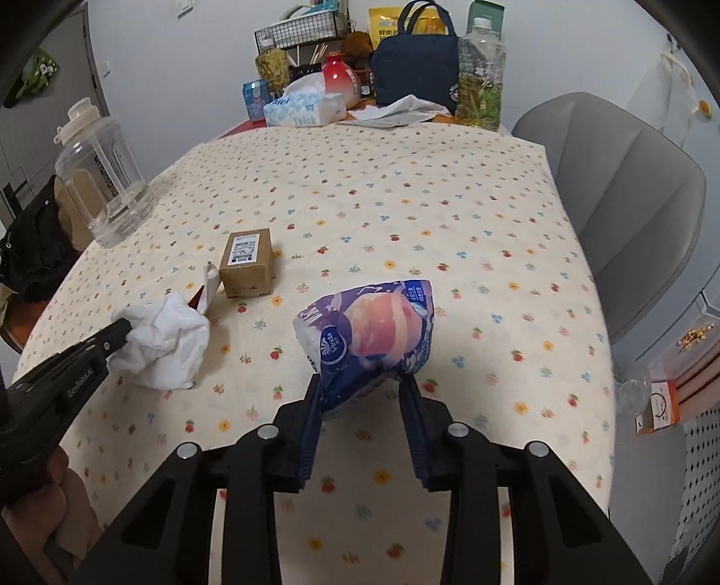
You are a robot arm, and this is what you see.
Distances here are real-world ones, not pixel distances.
Question: Point (550, 118) from point (366, 500), distance? Answer in a sentence.
Answer: A string stretched from point (550, 118) to point (366, 500) would measure 708 millimeters.

Question: Point (240, 357) from point (413, 531), distance? Answer in a sentence.
Answer: A string stretched from point (240, 357) to point (413, 531) would measure 136 millimeters.

Question: Point (360, 155) from point (330, 251), distance? Answer in a sentence.
Answer: A string stretched from point (360, 155) to point (330, 251) would measure 188 millimeters.

Question: How far is point (366, 500) from me, looking through this camera? Tell me briefly.
Answer: The camera sees point (366, 500) at a depth of 106 millimeters.

Question: Note to self: check how much farther point (330, 251) is from the camera than point (413, 531). Answer in a sentence.
Answer: Point (330, 251) sits deeper in the scene than point (413, 531), by 111 millimeters.

Question: Need depth of point (231, 433) from the camera. Tell me briefly.
Answer: The distance between the lens and point (231, 433) is 129 millimeters.

